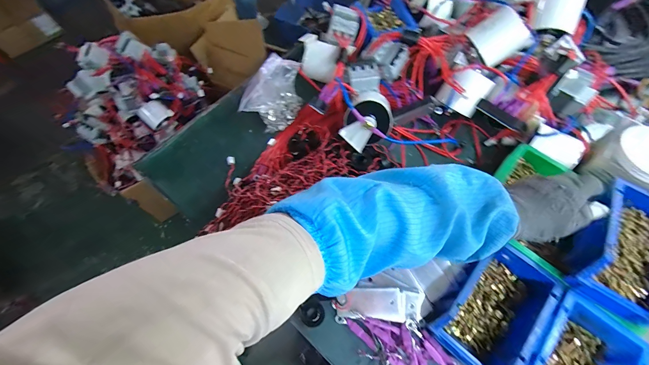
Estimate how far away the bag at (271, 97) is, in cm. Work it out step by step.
Edges: (300, 63), (259, 116)
True span ≈ 12.3 cm
Span in pixels = sqrt((300 - 259)^2 + (116 - 63)^2) = 67 px
Focal length ≈ 280 px
Distance = focal length * true span / span in pixels = 280 * 12.3 / 67 = 51.4 cm
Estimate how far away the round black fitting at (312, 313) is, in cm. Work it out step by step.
Edges: (312, 299), (312, 327)
True span ≈ 4.1 cm
Span in pixels = 327 - 299 = 28 px
Distance = focal length * true span / span in pixels = 280 * 4.1 / 28 = 41.0 cm
